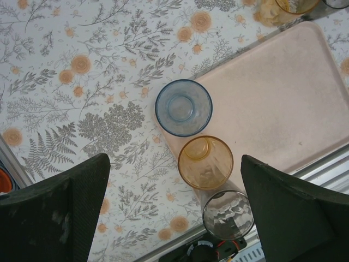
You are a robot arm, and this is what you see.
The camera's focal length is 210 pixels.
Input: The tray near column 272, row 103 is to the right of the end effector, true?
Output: yes
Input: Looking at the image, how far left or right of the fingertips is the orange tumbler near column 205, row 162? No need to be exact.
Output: right: 2 inches
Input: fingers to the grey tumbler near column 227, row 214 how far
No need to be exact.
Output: around 9 inches
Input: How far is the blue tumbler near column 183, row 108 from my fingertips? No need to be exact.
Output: around 11 inches
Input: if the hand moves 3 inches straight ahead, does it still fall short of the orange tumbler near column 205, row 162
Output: yes
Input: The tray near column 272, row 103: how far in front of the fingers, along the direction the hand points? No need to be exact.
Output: around 10 inches
